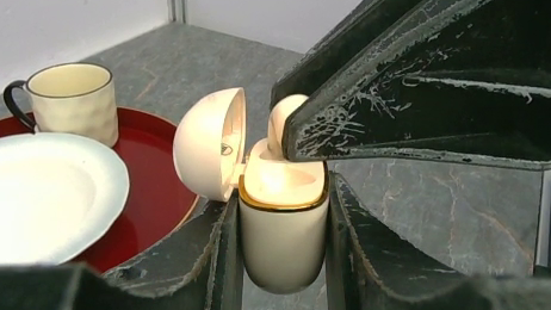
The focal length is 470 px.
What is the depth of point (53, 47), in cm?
75.2
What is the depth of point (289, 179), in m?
0.118
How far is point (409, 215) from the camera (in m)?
0.498
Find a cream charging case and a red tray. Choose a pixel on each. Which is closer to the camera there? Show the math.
Cream charging case: pixel (282, 193), depth ≈ 11.1 cm
Red tray: pixel (160, 202), depth ≈ 48.2 cm
Depths: 11.1 < 48.2
Answer: cream charging case
